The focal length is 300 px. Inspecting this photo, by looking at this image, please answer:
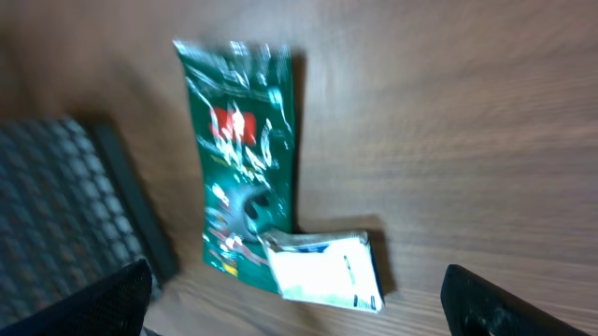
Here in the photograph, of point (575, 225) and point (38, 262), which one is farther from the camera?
point (38, 262)

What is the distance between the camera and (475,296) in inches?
3.05

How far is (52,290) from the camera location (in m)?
0.40

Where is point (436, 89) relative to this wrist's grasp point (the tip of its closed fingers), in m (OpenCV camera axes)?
(0.099, -0.090, 0.117)

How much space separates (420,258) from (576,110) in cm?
15.4

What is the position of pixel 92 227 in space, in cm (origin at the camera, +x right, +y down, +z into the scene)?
(-30.8, 9.1, 45.4)

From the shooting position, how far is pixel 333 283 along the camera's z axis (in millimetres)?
300

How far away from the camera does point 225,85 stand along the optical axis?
0.986 feet

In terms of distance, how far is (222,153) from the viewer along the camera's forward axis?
1.087 ft

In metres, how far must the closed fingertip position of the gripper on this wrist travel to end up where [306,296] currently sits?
0.25

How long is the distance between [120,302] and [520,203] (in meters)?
0.24

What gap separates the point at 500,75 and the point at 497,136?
0.131 ft

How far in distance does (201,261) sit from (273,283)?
18.0 centimetres

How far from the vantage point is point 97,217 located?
46.3cm

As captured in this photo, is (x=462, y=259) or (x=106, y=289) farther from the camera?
(x=462, y=259)

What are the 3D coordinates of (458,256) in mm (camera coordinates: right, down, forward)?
(132, 73, 245)

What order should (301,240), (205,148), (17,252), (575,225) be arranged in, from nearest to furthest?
(575,225), (301,240), (205,148), (17,252)

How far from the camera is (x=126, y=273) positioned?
0.08 meters

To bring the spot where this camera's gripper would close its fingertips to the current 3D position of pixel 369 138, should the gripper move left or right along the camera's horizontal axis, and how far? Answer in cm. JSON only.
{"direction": "right", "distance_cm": 6.2}

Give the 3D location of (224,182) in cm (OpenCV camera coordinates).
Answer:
(-8.1, 1.8, 34.5)

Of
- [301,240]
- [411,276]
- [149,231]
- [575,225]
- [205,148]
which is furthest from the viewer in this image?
[149,231]

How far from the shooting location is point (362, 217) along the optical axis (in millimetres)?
286

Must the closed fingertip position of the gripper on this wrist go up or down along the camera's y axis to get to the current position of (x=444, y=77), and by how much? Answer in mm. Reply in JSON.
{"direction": "up", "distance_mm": 96}

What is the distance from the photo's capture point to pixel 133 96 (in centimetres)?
44.2

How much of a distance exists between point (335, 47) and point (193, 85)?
162mm

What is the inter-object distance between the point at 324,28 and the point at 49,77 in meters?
0.62

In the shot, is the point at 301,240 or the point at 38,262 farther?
the point at 38,262
